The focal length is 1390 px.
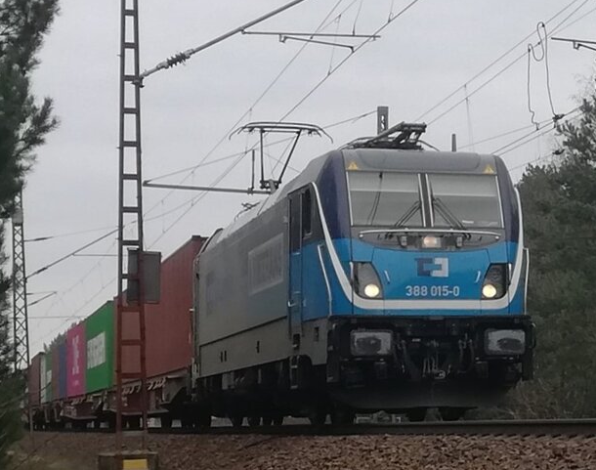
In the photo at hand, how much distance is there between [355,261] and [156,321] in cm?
1484

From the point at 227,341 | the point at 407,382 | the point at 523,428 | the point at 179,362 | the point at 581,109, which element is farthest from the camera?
the point at 581,109

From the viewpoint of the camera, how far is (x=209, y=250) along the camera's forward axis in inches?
999

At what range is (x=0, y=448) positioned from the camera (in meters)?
14.2

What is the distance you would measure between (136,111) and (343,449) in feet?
21.1

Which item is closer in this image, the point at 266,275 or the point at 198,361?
the point at 266,275

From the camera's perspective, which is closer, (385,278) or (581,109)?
(385,278)

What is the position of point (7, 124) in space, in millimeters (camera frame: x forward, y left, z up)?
(13453, 2750, 1049)

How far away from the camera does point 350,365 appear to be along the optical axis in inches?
659

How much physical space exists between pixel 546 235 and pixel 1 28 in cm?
3175

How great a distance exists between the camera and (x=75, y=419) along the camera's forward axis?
149 ft

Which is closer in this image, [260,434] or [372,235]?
[372,235]

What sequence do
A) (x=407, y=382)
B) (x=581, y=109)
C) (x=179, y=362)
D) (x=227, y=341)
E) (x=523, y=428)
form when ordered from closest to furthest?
(x=523, y=428)
(x=407, y=382)
(x=227, y=341)
(x=179, y=362)
(x=581, y=109)

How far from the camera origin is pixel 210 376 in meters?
24.5

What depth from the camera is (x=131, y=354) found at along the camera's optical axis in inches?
1261

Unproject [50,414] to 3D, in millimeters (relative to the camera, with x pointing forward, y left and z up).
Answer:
(51521, 8987, -6549)

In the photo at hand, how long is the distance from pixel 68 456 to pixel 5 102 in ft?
49.9

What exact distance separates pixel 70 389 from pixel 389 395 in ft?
92.5

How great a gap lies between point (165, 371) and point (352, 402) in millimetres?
12947

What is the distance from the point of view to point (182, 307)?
28.1 meters

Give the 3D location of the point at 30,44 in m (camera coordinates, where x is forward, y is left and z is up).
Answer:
(15.87, 2.99, 2.14)

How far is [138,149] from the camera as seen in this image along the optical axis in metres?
18.8

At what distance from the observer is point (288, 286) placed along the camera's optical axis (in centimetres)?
1823
